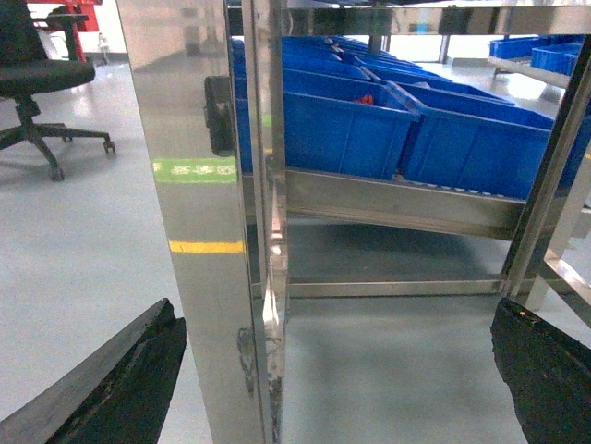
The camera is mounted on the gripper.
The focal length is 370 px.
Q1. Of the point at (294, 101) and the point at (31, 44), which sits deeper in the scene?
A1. The point at (31, 44).

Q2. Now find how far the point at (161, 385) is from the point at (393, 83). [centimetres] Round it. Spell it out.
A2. One hundred seven centimetres.

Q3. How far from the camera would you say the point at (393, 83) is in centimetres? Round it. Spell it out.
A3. One hundred two centimetres.

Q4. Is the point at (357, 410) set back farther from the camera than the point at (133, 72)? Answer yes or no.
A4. Yes.

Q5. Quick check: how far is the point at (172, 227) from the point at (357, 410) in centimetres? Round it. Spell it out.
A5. Sixty-four centimetres.

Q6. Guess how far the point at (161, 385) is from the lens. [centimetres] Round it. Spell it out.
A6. Nine centimetres.

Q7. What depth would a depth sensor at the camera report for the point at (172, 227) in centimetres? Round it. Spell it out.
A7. Sixteen centimetres.

